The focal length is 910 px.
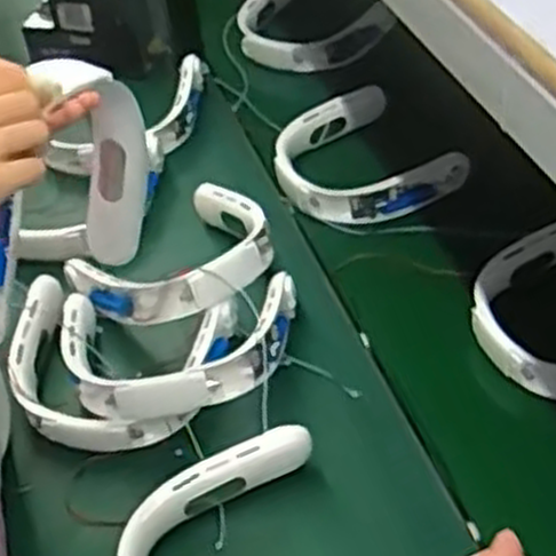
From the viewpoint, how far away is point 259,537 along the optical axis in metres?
0.816

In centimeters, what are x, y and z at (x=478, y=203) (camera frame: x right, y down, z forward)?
(24.0, -8.9, 109.6)

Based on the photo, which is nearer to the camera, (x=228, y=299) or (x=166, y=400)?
(x=166, y=400)

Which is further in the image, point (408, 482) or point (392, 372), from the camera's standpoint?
point (392, 372)

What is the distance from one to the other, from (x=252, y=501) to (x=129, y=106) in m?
0.369

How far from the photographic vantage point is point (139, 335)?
0.983 m

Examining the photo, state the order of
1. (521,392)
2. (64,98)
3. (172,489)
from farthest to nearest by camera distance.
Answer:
1. (521,392)
2. (172,489)
3. (64,98)

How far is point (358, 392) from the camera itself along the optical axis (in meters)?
0.915

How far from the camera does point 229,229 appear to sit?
3.525 ft

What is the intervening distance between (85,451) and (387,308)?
0.358 m

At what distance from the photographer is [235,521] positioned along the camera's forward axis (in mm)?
828

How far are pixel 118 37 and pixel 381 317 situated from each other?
24.08 inches

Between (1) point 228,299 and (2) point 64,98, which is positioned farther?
(1) point 228,299

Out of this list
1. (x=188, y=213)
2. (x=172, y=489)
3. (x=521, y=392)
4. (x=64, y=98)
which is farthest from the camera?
(x=188, y=213)

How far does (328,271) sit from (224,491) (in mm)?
339

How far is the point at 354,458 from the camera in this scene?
0.859 metres

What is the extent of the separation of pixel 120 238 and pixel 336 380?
0.259 metres

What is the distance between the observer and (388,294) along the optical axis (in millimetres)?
1017

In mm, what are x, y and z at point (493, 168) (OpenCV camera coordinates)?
(262, -133, 1116)

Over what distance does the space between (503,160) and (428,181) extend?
99 millimetres

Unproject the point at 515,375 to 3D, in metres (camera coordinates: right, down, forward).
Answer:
(0.236, 0.097, 0.901)

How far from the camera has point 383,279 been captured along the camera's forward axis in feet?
3.382

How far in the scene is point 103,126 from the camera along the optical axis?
779mm
